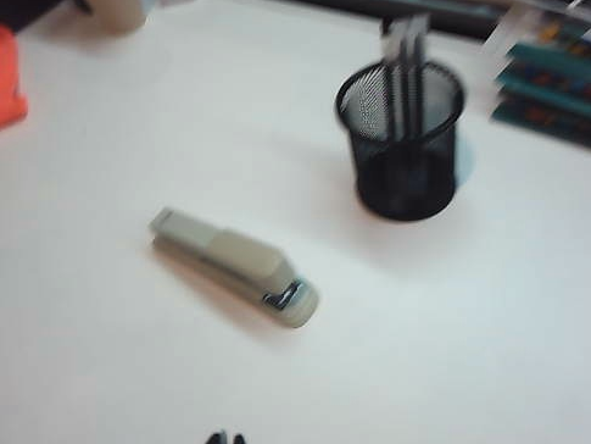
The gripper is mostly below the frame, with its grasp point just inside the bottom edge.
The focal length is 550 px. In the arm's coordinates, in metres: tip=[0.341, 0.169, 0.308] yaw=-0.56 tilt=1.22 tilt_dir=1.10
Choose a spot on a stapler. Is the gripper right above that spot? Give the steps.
Stapler: at (249, 266)
Where the gripper would land: below the image
Error right in the image: about -0.068 m
Error up in the image: about 0.189 m
Image right, in the arm's axes = (cos(yaw), sin(yaw)) = (cos(-0.56), sin(-0.56)) = (0.847, -0.531)
Image up, in the arm's axes = (-sin(yaw), cos(yaw)) = (0.531, 0.847)
Move = error right * image right + error up * image up = -0.068 * (0.847, -0.531) + 0.189 * (0.531, 0.847) = (0.043, 0.196) m
Goal = tip + move = (0.341, 0.169) + (0.043, 0.196) = (0.384, 0.365) m
Length of the move = sqrt(0.043^2 + 0.196^2) = 0.201 m
Lined up (within 0.02 m)? 0.201 >= 0.02, so no
